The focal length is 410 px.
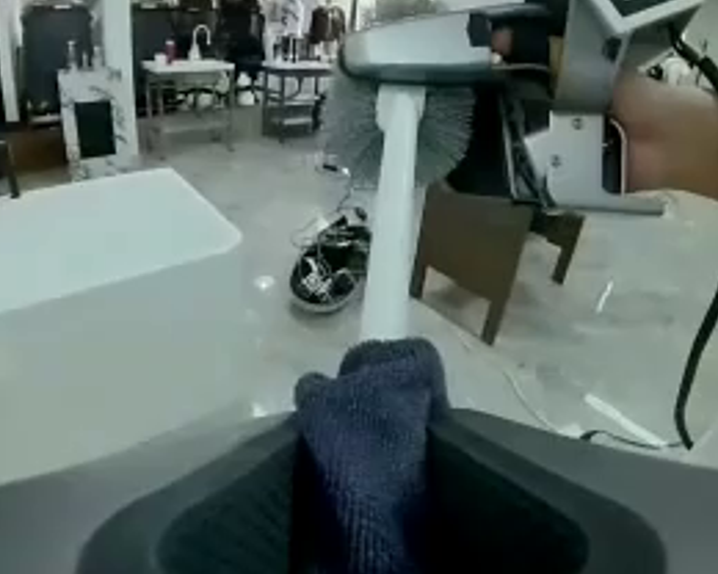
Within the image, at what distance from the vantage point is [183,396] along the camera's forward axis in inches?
48.82

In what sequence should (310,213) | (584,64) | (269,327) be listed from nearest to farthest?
(584,64) → (269,327) → (310,213)

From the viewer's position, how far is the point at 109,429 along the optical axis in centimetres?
112.3

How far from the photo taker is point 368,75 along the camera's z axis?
0.644 feet

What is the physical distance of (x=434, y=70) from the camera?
7.30 inches

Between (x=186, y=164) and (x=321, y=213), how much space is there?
1333 mm

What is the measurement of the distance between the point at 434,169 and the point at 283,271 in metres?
1.90

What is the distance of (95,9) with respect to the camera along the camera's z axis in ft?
8.56

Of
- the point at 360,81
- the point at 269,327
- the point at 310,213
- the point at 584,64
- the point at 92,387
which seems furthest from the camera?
the point at 310,213

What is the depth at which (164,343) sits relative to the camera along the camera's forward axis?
1090 millimetres

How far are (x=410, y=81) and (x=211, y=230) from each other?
1.05m

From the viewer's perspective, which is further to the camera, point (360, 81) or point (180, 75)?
point (180, 75)

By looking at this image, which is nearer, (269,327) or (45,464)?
(45,464)

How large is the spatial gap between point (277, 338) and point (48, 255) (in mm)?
920

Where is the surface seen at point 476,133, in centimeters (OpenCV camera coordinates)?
(7.2, -9.1, 23.4)

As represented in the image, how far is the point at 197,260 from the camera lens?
40.38 inches

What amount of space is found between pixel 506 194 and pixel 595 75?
9.4cm

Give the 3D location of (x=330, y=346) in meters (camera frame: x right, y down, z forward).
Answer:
(-0.115, 0.238, 1.675)

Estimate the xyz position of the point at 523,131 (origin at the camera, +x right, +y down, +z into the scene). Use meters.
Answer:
(0.094, -0.086, 0.214)

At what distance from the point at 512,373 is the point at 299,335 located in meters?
0.86

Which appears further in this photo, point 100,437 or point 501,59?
point 100,437

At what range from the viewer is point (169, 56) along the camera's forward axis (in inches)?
119.71

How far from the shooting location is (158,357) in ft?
3.62
